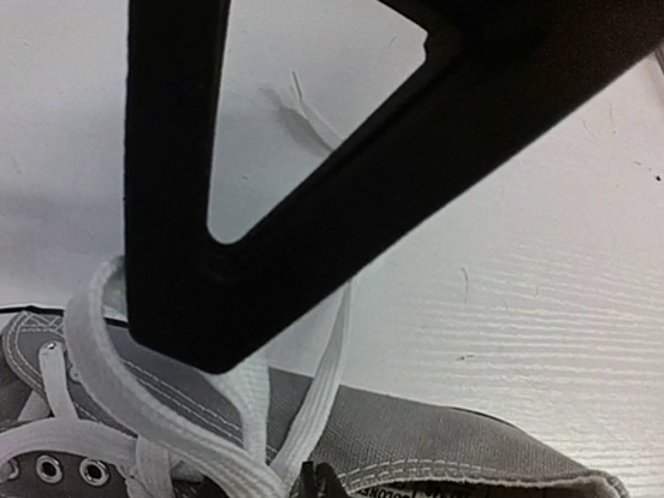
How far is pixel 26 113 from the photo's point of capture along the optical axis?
25.4 cm

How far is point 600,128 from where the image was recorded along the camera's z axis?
24.1 cm

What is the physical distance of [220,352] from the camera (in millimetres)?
64

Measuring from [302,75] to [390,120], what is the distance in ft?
0.731

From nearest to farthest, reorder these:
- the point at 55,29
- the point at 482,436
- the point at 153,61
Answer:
the point at 153,61 < the point at 482,436 < the point at 55,29

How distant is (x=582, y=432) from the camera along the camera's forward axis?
16.6cm

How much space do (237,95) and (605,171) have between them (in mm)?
203

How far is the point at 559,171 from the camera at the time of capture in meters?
0.225

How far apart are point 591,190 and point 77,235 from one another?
0.839 ft

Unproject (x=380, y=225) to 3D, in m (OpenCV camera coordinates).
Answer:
(0.006, -0.003, 0.058)

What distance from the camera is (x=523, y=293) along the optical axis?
7.67 inches

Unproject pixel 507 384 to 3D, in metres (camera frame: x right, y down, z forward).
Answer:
(0.070, 0.053, 0.177)

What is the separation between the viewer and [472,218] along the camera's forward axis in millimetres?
213

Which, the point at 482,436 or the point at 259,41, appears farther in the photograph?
the point at 259,41

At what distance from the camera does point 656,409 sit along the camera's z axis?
0.168 metres

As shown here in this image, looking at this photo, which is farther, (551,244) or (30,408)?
(551,244)

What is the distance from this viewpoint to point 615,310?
0.190m

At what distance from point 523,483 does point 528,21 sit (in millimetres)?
104

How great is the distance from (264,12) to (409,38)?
0.098m

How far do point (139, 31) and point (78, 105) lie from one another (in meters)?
0.256

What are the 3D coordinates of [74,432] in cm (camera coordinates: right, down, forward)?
(-6.6, 4.9, 10.7)

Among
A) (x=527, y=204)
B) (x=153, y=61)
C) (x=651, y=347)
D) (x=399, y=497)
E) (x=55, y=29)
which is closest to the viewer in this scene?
(x=153, y=61)

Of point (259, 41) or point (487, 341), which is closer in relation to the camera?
point (487, 341)
